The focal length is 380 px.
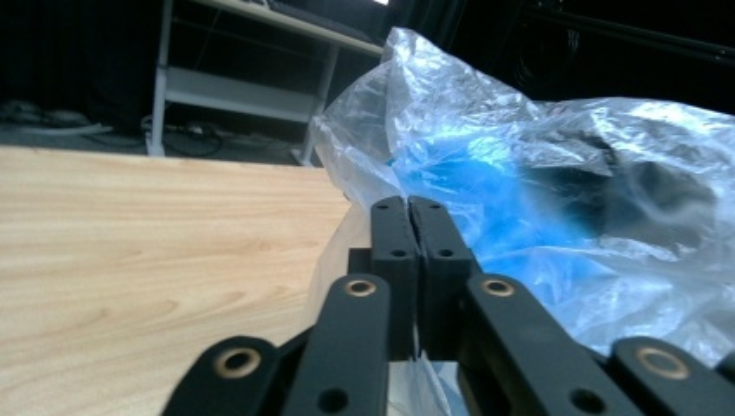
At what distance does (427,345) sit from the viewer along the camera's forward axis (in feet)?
0.27

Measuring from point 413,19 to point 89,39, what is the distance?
5.121 ft

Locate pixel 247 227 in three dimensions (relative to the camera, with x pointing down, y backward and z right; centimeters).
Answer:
(2.1, -37.9, -12.0)

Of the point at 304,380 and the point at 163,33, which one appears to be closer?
the point at 304,380

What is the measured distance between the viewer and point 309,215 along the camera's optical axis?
43.8 cm

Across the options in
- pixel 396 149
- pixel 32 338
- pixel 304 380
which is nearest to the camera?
pixel 304 380

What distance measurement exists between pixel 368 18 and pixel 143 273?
1884 mm

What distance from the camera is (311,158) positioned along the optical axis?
206.4cm

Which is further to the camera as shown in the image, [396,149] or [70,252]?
[70,252]

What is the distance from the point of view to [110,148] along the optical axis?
1.58m

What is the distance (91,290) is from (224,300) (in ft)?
0.29

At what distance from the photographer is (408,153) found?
0.15 m

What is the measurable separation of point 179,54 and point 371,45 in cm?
88.8

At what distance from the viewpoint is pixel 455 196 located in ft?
0.49

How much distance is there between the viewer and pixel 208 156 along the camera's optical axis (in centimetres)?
178.3

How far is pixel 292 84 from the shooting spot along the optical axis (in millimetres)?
1958

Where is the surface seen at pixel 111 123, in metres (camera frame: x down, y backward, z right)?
(-0.383, -1.707, -1.165)
